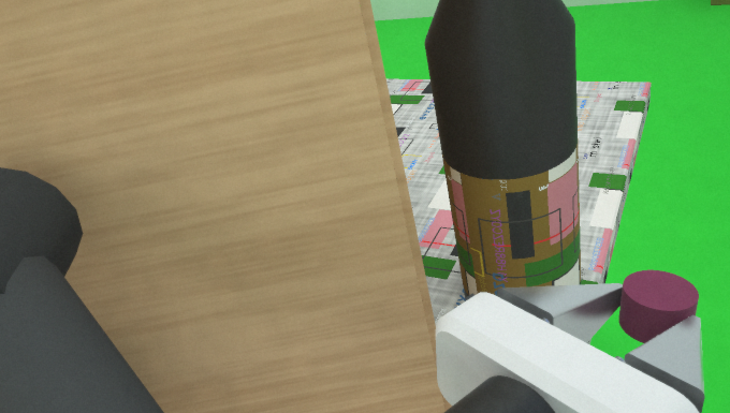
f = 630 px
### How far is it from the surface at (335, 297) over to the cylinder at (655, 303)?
The vector from the surface at (335, 297) to the cylinder at (655, 303) has a length of 160 mm.

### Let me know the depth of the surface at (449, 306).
The surface at (449, 306) lies at roughly 519 mm from the camera.

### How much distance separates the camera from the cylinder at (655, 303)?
The depth at the cylinder at (655, 303) is 282 mm.

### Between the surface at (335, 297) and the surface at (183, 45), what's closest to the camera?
Weighing the surface at (335, 297) against the surface at (183, 45) for camera distance, the nearer is the surface at (183, 45).

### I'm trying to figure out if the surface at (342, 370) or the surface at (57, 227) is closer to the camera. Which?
Looking at the surface at (342, 370) and the surface at (57, 227), what sits nearer the lens is the surface at (57, 227).

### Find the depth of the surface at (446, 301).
The depth at the surface at (446, 301) is 524 mm.

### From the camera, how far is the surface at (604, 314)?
From the viewpoint of this photo, the surface at (604, 314) is 298 mm away.

